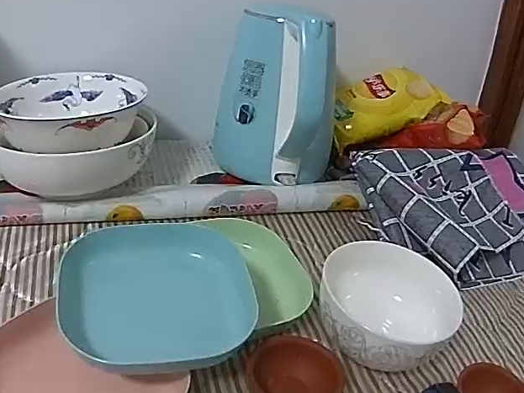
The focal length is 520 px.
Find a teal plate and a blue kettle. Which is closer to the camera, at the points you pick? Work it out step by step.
Teal plate: pixel (149, 298), depth ~ 39.6 cm
Blue kettle: pixel (275, 108), depth ~ 54.7 cm
Compare the depths: 39.6 < 54.7
Closer to the camera: teal plate
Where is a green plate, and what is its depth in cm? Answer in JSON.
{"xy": [284, 290], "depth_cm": 45.9}
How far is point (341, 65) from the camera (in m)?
0.699
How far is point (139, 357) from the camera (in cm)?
35.3
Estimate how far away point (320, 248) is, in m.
0.526
